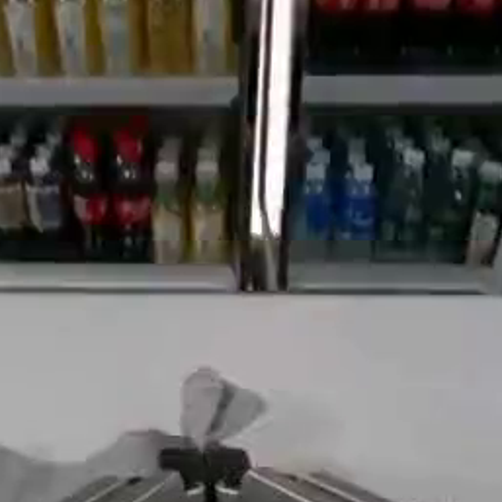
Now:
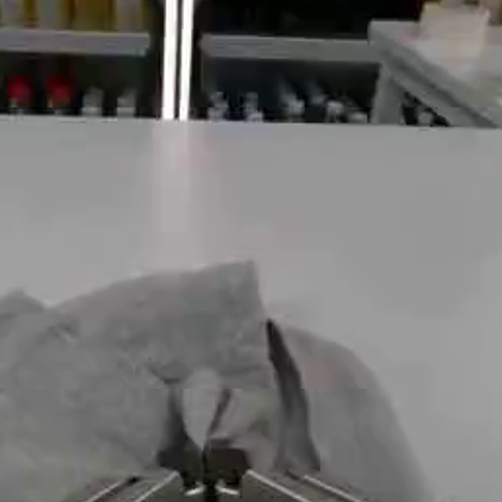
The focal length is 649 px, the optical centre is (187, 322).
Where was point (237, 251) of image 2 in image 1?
out of view
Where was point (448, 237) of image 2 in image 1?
out of view
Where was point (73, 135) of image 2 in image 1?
[147, 348]
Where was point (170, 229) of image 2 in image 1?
out of view
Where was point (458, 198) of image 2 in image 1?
out of view
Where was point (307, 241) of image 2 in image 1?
out of view
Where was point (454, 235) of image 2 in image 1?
out of view
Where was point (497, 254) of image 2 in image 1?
out of view
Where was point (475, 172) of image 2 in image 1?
out of view
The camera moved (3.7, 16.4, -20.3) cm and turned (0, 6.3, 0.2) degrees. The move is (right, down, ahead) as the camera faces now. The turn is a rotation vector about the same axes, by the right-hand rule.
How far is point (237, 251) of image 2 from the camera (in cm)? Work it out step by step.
Match in image 1: out of view, so can't triangulate
Depth ≈ 37.8 cm
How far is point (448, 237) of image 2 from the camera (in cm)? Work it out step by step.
Match in image 1: out of view, so can't triangulate
Depth ≈ 40.9 cm
